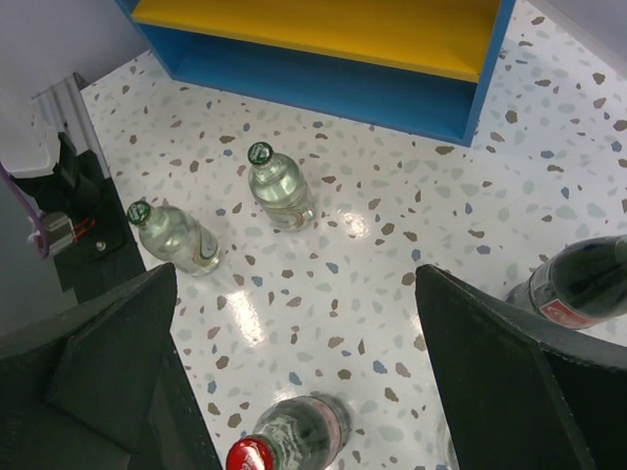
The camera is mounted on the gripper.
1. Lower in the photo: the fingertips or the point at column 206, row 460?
the point at column 206, row 460
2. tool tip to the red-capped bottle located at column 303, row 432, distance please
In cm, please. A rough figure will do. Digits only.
19
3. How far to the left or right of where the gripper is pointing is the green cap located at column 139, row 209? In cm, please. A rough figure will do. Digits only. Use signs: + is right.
-17
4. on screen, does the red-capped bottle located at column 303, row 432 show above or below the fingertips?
below
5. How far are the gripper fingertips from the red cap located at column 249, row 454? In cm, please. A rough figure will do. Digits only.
13
